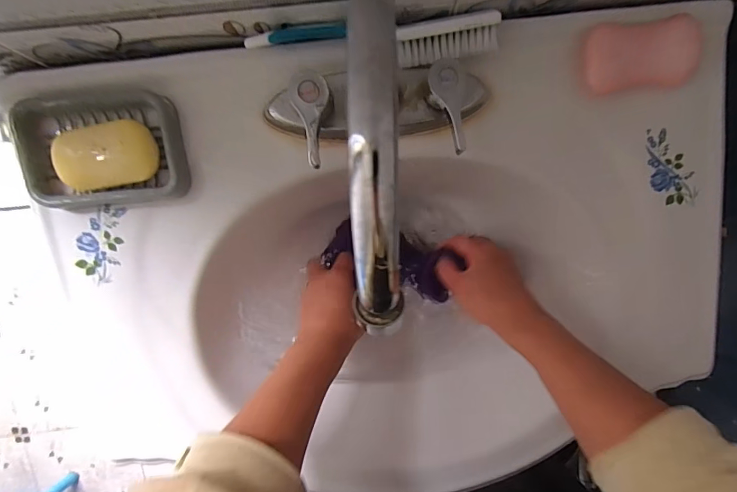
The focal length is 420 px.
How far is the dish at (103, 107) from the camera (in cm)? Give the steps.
Edges: (15, 149), (186, 149)
Physical size ≈ 13.6 cm
Size in the image = 186 − 15 = 171 px
Depth = focal length × physical size / size in the image = 420 × 13.6 / 171 = 33.4 cm
